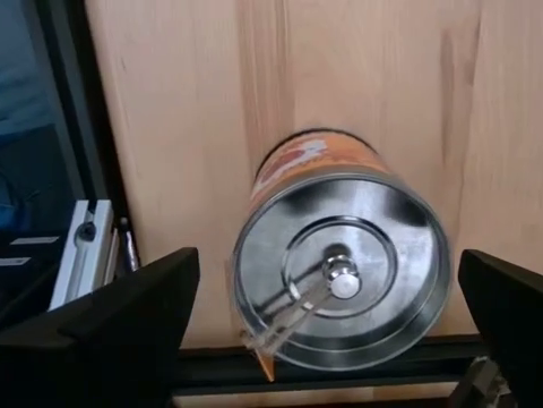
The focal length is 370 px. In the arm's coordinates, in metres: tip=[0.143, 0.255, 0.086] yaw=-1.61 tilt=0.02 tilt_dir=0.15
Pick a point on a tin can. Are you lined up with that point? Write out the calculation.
Tin can: at (342, 231)
Going straight down, the gripper lands at: (330, 239)
Offset right in the image ≈ 0.004 m
Offset up in the image ≈ 0.002 m
Image right, in the arm's axes = (cos(yaw), sin(yaw)) = (cos(-1.61), sin(-1.61)) = (-0.039, -0.999)
Image up, in the arm's axes = (-sin(yaw), cos(yaw)) = (0.999, -0.039)
Move = offset right × image right + offset up × image up = 0.004 × (-0.039, -0.999) + 0.002 × (0.999, -0.039) = (0.002, -0.004) m
New position = tip + move = (0.143, 0.255) + (0.002, -0.004) = (0.145, 0.251) m
Length of the move = √(0.002² + (-0.004)²) = 0.004 m
Lined up (within 0.02 m)? 0.004 < 0.02, so yes
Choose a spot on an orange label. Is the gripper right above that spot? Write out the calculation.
Orange label: at (319, 149)
Going straight down, the gripper lands at: (330, 239)
Offset right in the image ≈ -0.003 m
Offset up in the image ≈ 0.023 m
Image right, in the arm's axes = (cos(yaw), sin(yaw)) = (cos(-1.61), sin(-1.61)) = (-0.039, -0.999)
Image up, in the arm's axes = (-sin(yaw), cos(yaw)) = (0.999, -0.039)
Move = offset right × image right + offset up × image up = -0.003 × (-0.039, -0.999) + 0.023 × (0.999, -0.039) = (0.023, 0.002) m
New position = tip + move = (0.143, 0.255) + (0.023, 0.002) = (0.166, 0.257) m
Length of the move = √(0.023² + 0.002²) = 0.023 m
Lined up (within 0.02 m)? 0.023 ≥ 0.02, so no
